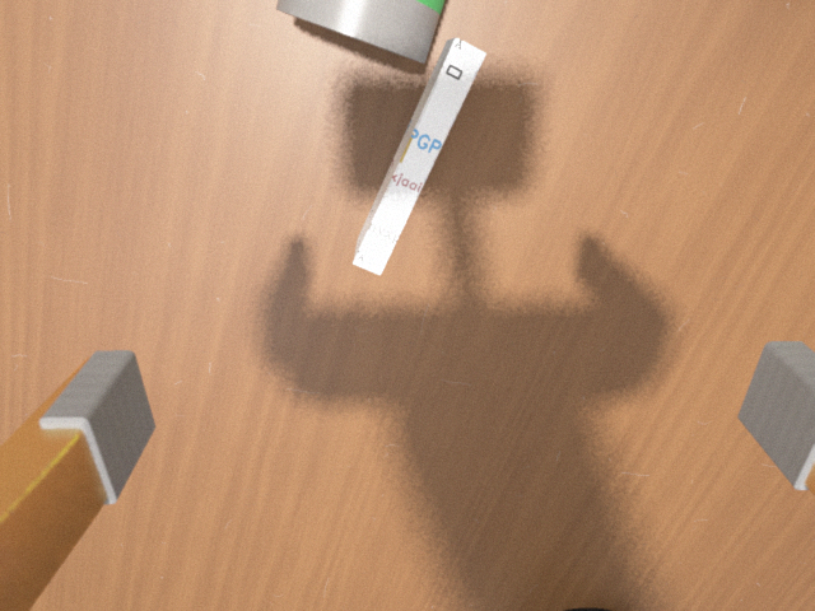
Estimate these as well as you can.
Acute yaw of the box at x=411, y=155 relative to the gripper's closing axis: 65°
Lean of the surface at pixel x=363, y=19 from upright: 82°
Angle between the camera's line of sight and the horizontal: 66°
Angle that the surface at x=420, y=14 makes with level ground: 49°
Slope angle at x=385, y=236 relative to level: 0°
